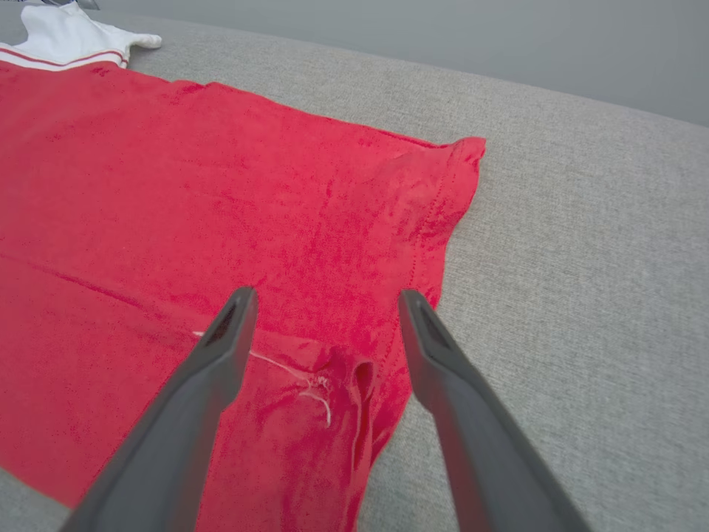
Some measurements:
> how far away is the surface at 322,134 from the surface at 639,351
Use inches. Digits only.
7.3
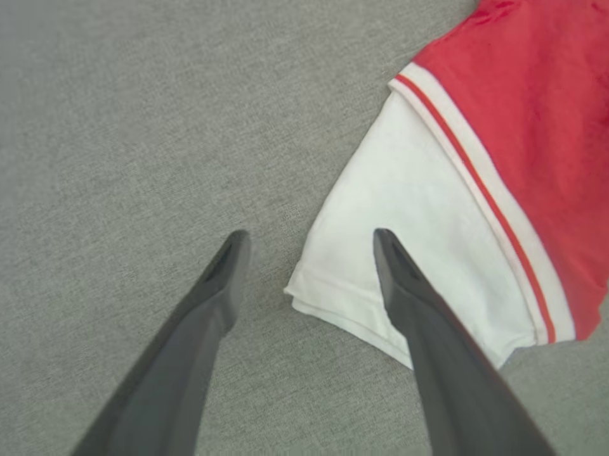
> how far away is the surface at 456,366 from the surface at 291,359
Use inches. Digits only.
4.2
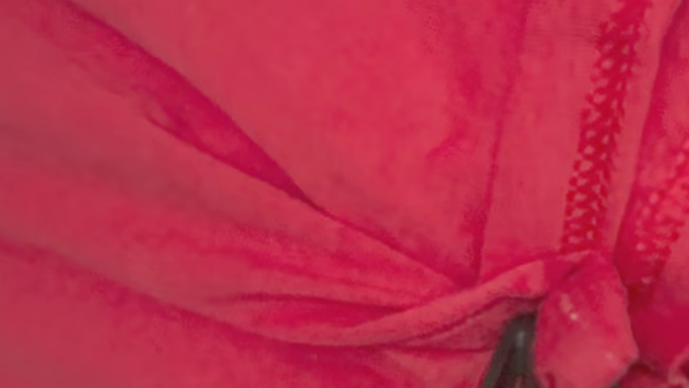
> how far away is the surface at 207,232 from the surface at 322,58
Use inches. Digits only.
1.4
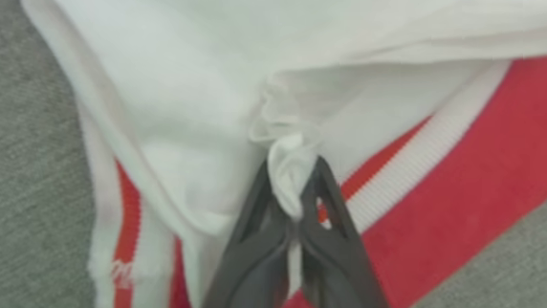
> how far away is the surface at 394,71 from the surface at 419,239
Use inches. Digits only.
1.6
